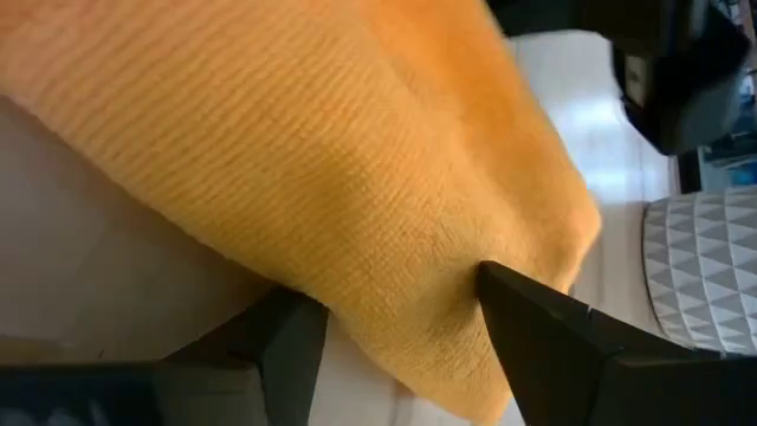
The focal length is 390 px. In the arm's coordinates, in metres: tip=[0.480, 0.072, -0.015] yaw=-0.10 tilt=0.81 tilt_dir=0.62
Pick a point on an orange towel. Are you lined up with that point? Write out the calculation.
Orange towel: pixel (402, 272)
Spot straight below the gripper: (414, 279)
Offset right in the picture ≈ -0.013 m
Offset up in the picture ≈ 0.002 m
Picture right, in the arm's axes = (cos(yaw), sin(yaw)) = (cos(-0.10), sin(-0.10)) = (0.995, -0.100)
Picture up, in the arm's axes = (-sin(yaw), cos(yaw)) = (0.100, 0.995)
Move = offset right · picture right + offset up · picture up = -0.013 · (0.995, -0.100) + 0.002 · (0.100, 0.995) = (-0.013, 0.003) m
Goal = tip + move = (0.480, 0.072) + (-0.013, 0.003) = (0.467, 0.075) m
Length of the move = √((-0.013)² + 0.003²) = 0.013 m
Lined up (within 0.02 m)? 0.013 < 0.02, so yes
